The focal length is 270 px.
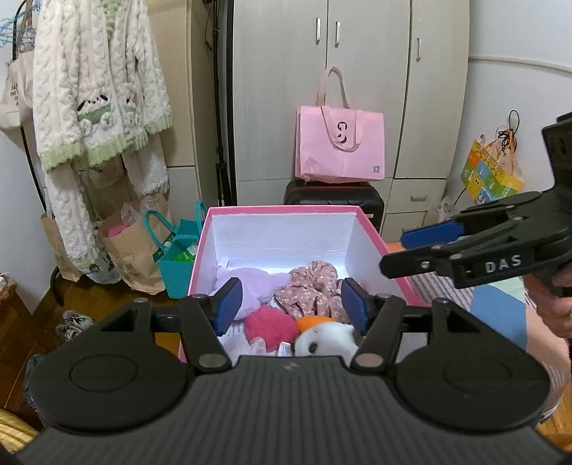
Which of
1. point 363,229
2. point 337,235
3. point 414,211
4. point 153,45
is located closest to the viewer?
point 363,229

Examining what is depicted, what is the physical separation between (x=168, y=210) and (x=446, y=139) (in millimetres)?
1296

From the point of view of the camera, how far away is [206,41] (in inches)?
37.34

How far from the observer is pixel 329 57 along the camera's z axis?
0.831m

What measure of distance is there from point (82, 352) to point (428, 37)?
126.0cm

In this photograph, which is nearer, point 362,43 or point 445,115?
point 362,43

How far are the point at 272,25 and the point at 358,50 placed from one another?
12.83 inches

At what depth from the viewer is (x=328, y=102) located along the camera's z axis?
92.0 centimetres

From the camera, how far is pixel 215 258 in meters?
0.363

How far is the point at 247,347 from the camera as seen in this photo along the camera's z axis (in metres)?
0.230

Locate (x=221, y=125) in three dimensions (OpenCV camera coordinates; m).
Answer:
(-0.282, -0.401, 1.052)

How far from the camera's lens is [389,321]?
3.25 inches

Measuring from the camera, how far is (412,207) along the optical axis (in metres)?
1.238

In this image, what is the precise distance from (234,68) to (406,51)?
0.674 m

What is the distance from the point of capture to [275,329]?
10.75 inches

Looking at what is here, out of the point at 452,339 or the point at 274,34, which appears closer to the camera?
the point at 452,339

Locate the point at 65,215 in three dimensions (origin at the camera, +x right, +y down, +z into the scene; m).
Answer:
(-0.637, -0.017, 0.563)

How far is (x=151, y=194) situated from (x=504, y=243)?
1.156m

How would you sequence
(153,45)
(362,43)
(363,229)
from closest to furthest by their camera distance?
(363,229) → (153,45) → (362,43)

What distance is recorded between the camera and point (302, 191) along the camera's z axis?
938 millimetres

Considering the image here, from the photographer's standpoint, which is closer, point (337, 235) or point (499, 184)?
point (337, 235)

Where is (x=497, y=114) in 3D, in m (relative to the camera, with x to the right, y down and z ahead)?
(0.867, -0.442, 0.790)

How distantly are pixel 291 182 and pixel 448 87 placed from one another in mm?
834
